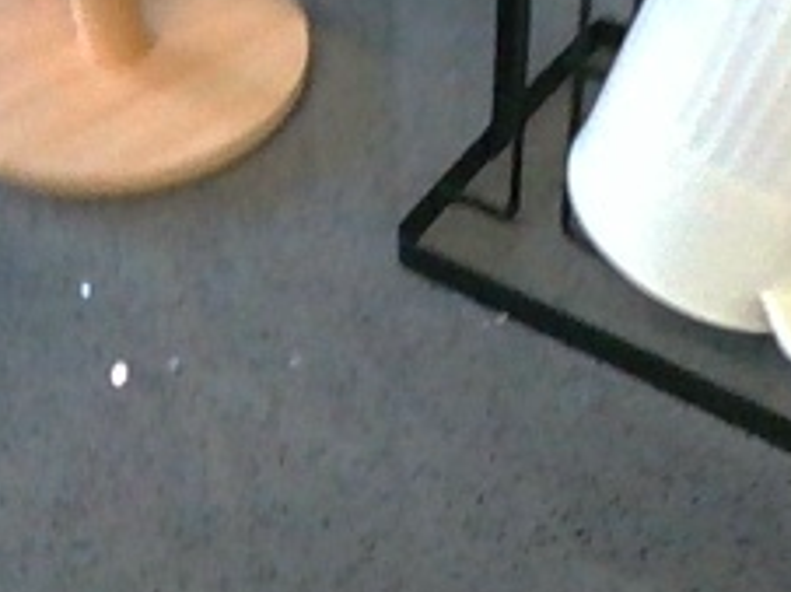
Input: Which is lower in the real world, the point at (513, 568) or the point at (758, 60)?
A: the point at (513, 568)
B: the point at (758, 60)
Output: A: the point at (513, 568)
